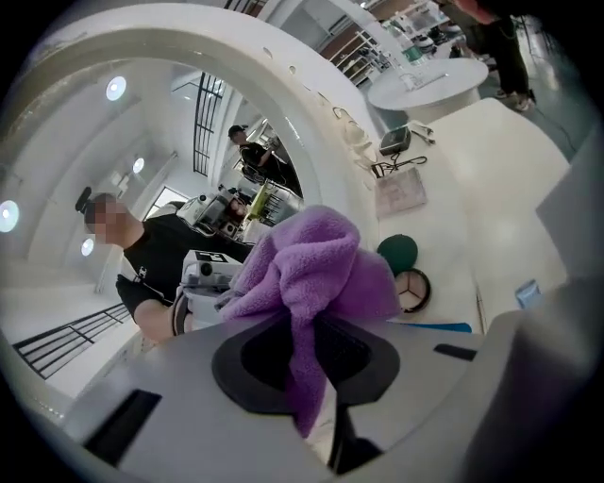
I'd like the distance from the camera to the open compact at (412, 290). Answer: 5.0 in
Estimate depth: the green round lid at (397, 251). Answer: 6.2 in
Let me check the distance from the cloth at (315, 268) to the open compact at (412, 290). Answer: 4.9 in
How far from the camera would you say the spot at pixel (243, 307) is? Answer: 3.4 in
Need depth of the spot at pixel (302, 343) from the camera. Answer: 3.4 in
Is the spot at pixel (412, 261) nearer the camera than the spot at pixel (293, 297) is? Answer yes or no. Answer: No
